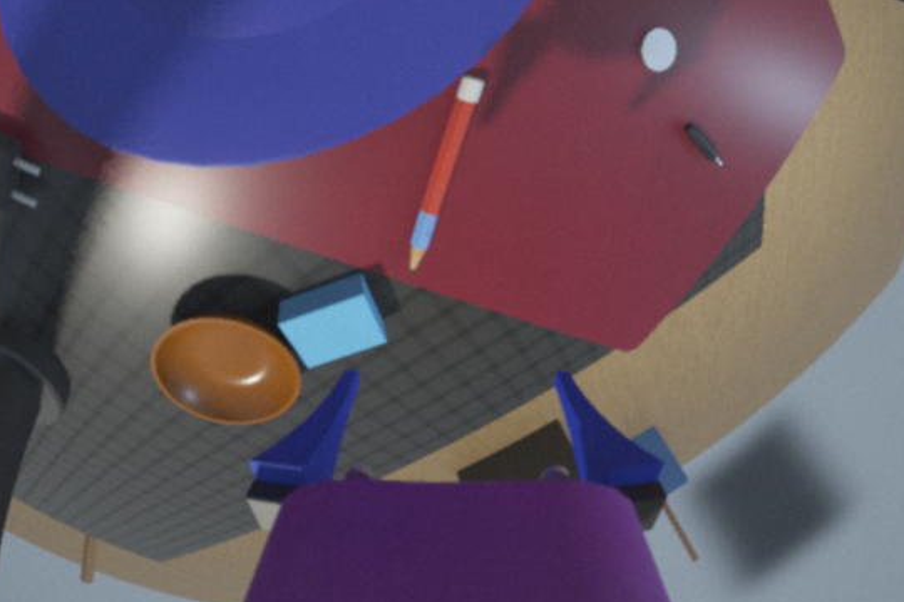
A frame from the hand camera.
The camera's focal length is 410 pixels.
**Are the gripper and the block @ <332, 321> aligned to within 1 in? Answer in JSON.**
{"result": false}

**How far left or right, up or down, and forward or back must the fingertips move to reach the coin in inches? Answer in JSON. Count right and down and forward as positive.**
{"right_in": 4.4, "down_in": -5.1, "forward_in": 4.4}

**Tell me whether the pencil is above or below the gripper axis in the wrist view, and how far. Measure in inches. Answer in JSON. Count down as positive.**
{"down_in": -2.2}

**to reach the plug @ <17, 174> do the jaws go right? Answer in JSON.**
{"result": false}

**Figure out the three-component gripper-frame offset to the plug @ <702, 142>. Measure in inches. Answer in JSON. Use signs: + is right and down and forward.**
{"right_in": 6.2, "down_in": -3.1, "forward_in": 5.3}

